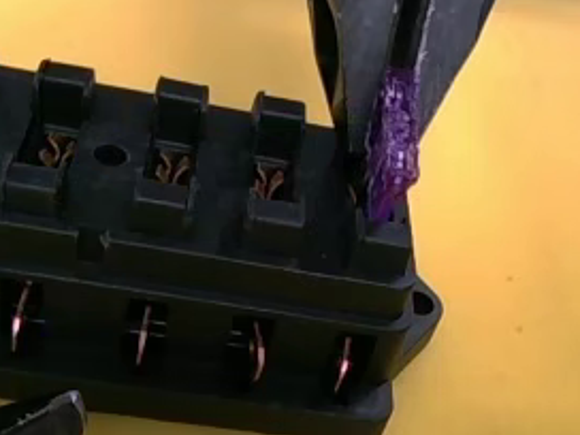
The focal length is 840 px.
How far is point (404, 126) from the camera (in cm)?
11.1
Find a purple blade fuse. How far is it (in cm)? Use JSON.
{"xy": [395, 133], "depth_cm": 11.0}
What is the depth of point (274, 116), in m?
0.121
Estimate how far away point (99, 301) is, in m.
0.114
